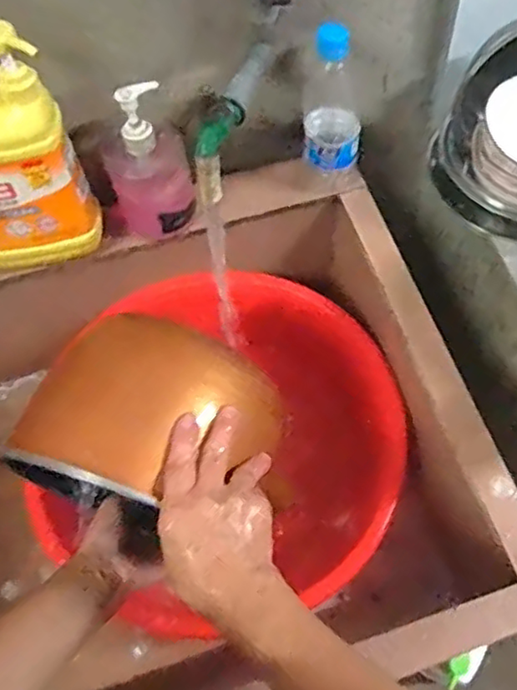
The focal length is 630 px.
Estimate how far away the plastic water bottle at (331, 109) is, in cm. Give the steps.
Opposite edges: (329, 21), (332, 177)
Real size ≈ 17.2 cm
Apparent size = √((332 − 329)² + (177 − 21)²) = 156 px
Distance from the camera = focal length × real size ÷ apparent size = 630 × 17.2 ÷ 156 = 69.5 cm
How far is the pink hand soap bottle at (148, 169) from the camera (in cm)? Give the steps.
Opposite edges: (121, 87), (170, 236)
Real size ≈ 16.8 cm
Apparent size = √((170 − 121)² + (236 − 87)²) = 157 px
Distance from the camera = focal length × real size ÷ apparent size = 630 × 16.8 ÷ 157 = 67.4 cm
